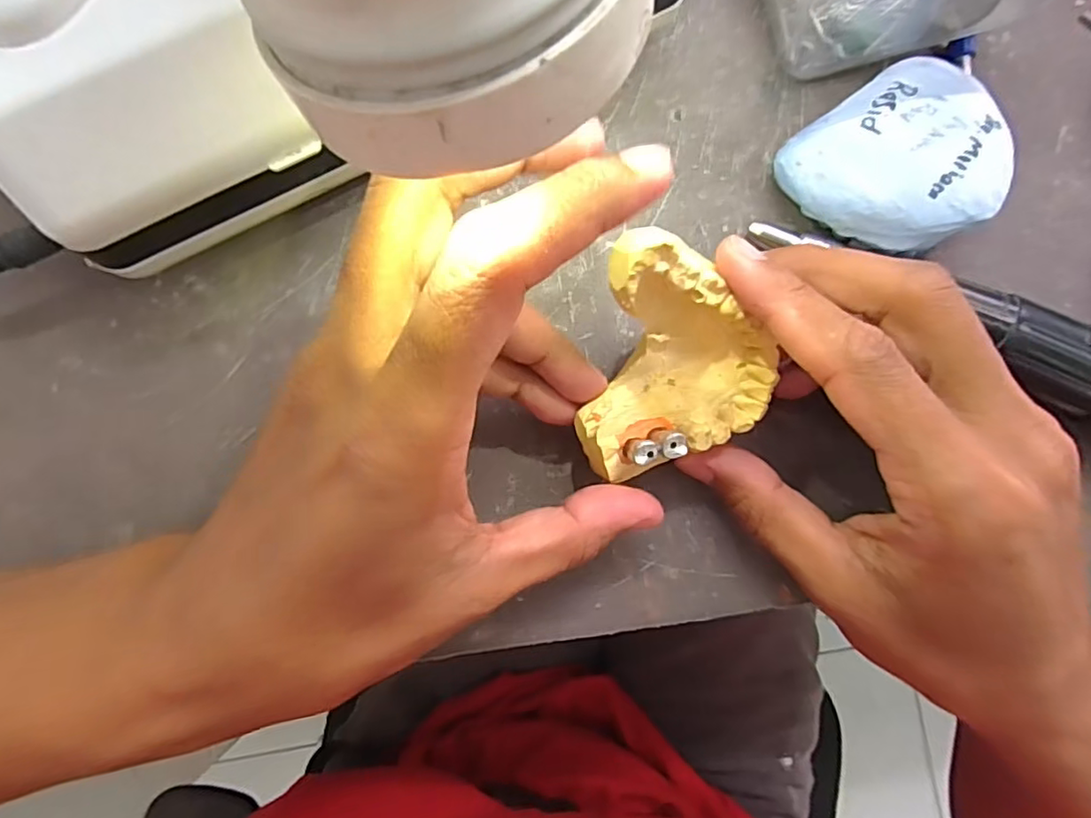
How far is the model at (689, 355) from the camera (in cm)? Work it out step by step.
Endpoints: (640, 227), (640, 475)
Physical size ≈ 6.9 cm
Size in pixels = 475 − 227 = 248 px
Focal length ≈ 600 px
Distance = focal length × physical size ÷ size in pixels = 600 × 6.9 ÷ 248 = 16.7 cm
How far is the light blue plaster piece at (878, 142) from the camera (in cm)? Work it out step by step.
Endpoints: (807, 217), (986, 88)
Physical size ≈ 7.3 cm
Size in pixels = √((986 − 807)² + (217 − 88)²) = 221 px
Distance = focal length × physical size ÷ size in pixels = 600 × 7.3 ÷ 221 = 19.8 cm
